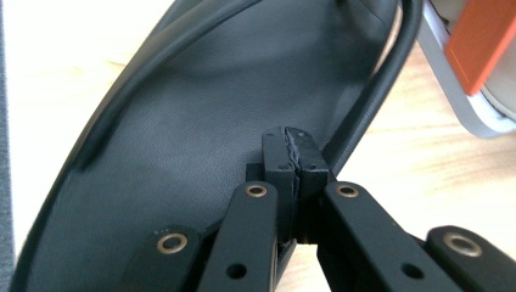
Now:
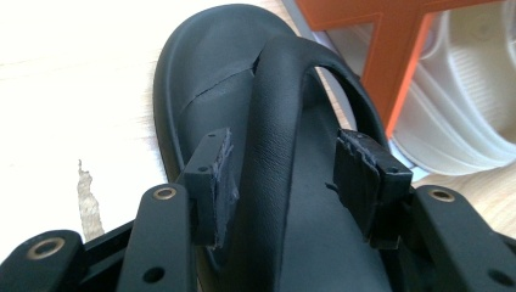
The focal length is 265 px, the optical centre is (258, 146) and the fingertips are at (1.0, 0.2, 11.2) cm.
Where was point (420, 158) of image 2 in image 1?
[513, 108]
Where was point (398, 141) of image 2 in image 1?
[489, 90]
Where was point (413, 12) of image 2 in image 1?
out of view
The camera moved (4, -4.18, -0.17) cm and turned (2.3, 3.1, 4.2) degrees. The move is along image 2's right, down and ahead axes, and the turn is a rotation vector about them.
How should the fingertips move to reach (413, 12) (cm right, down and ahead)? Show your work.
In image 1: out of view, so can't triangulate
Depth by eye ≈ 14.0 cm
Right of the camera = (x − centre x) × depth ÷ focal length = (413 − 258) × 14.0 ÷ 265 = 8.2 cm
Down from the camera = (y − centre y) × depth ÷ focal length = (12 − 146) × 14.0 ÷ 265 = -7.1 cm
Offset = (right, down, depth) − fingertips = (8.2, -7.1, 14.0) − (1.0, 0.2, 11.2) = (7.2, -7.3, 2.8) cm
Between the fingers? no
